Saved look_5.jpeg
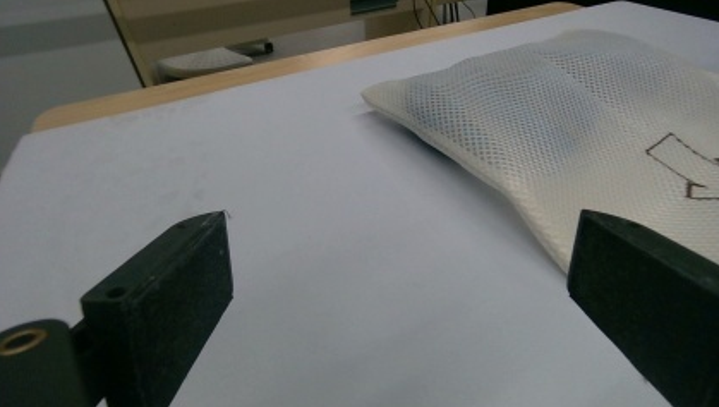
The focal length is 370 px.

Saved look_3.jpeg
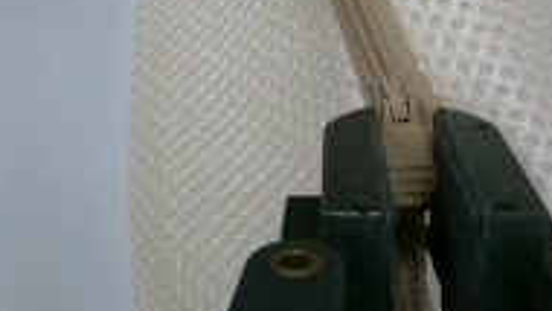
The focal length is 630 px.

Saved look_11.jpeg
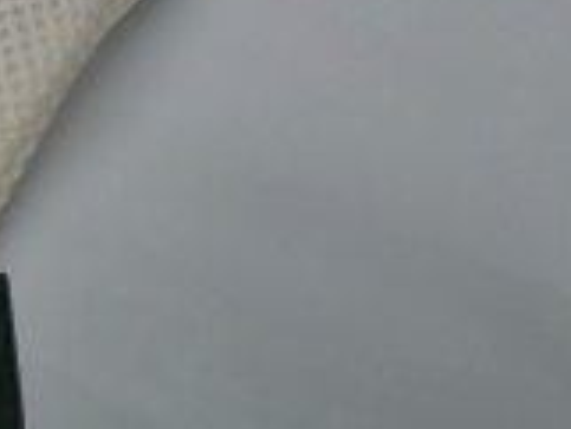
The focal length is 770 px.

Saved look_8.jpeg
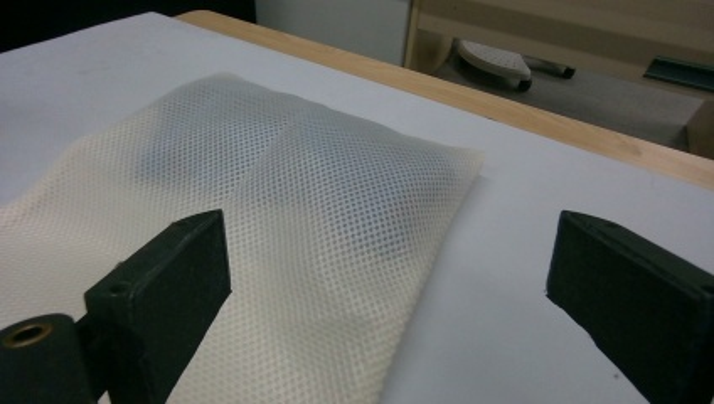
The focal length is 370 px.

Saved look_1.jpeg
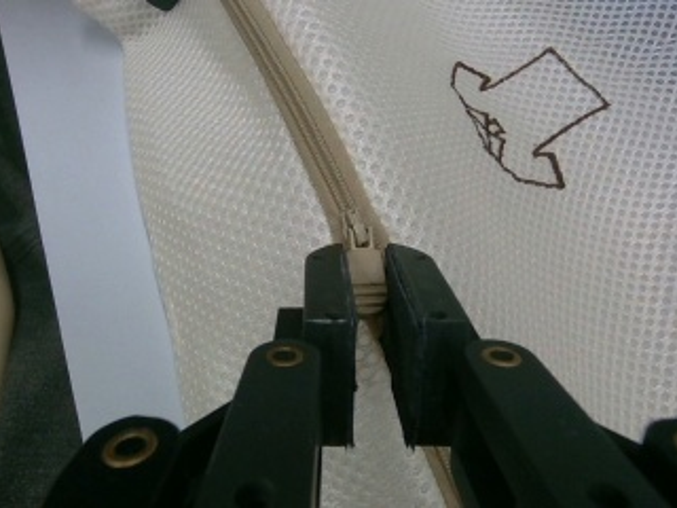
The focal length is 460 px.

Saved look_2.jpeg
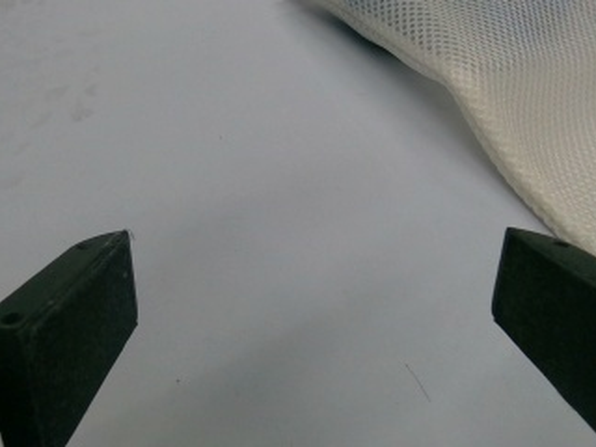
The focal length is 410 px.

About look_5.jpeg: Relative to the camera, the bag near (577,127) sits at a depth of 10.1 in.
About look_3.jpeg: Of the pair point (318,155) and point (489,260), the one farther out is point (318,155).
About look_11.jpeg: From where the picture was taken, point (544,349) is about 5.8 in away.
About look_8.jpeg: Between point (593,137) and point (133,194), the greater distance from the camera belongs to point (593,137).
